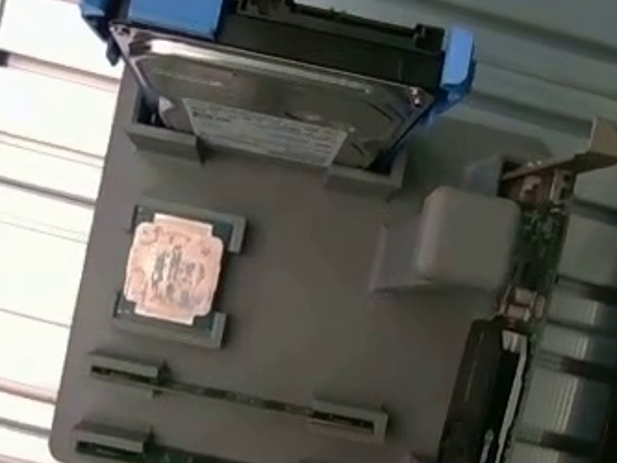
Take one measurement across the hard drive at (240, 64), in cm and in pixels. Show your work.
Real span: about 11.1 cm
Endpoints: (92, 27), (437, 113)
Span in pixels = sqrt((437 - 92)^2 + (113 - 27)^2) = 356 px
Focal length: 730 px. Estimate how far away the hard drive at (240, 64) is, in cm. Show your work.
Depth = focal length * real span / span in pixels = 730 * 11.1 / 356 = 22.8 cm
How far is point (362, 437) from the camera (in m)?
0.343
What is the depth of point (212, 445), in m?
0.360
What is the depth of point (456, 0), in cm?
36.9
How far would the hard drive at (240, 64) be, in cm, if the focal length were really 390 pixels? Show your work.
Depth = focal length * real span / span in pixels = 390 * 11.1 / 356 = 12.2 cm
